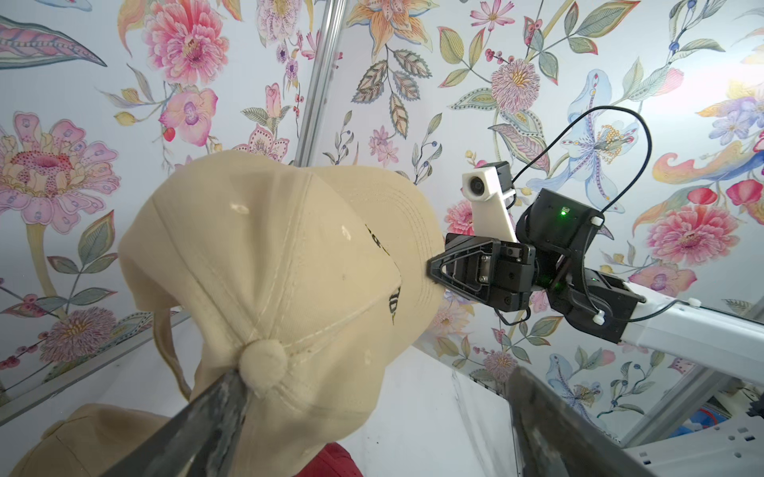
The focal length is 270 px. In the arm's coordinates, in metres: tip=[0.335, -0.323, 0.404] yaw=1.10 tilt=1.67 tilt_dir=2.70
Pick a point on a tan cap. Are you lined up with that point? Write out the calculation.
Tan cap: at (290, 254)
Where the gripper would land if lowered vertically: (357, 435)
Error right in the picture ≈ -0.044 m
Error up in the picture ≈ 0.022 m
Picture right, in the arm's axes = (cos(yaw), sin(yaw)) = (cos(1.10), sin(1.10)) = (0.454, 0.891)
Picture up, in the arm's axes = (-sin(yaw), cos(yaw)) = (-0.891, 0.454)
Move = error right · picture right + error up · picture up = -0.044 · (0.454, 0.891) + 0.022 · (-0.891, 0.454) = (-0.040, -0.029) m
Target = tip + move = (0.335, -0.323) + (-0.040, -0.029) = (0.295, -0.352) m
Length of the move = √((-0.040)² + (-0.029)²) = 0.049 m
Lined up (within 0.02 m)? 0.049 ≥ 0.02, so no
